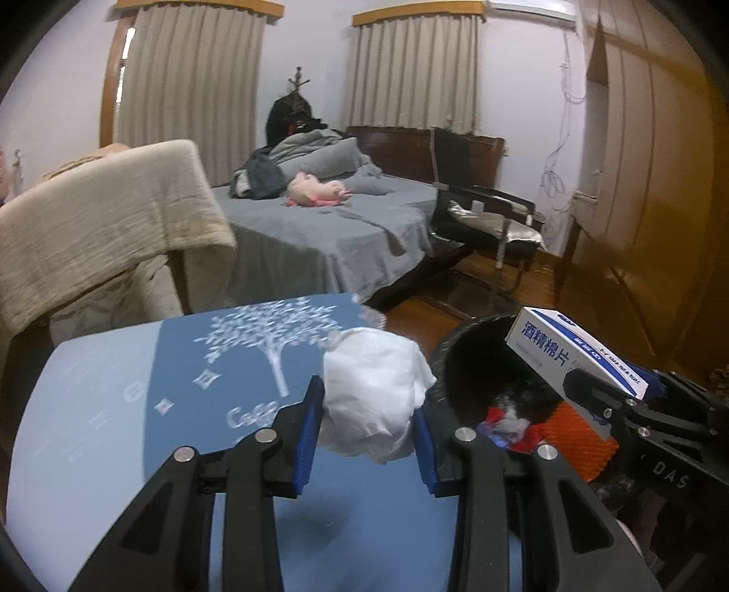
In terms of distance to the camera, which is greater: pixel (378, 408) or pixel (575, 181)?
Pixel (575, 181).
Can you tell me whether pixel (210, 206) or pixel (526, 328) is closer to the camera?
Pixel (526, 328).
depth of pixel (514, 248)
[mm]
1085 mm.
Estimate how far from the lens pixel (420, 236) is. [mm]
1325 mm.
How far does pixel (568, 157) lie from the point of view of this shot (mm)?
1656 mm.
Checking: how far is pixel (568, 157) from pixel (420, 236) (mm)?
1797 mm.
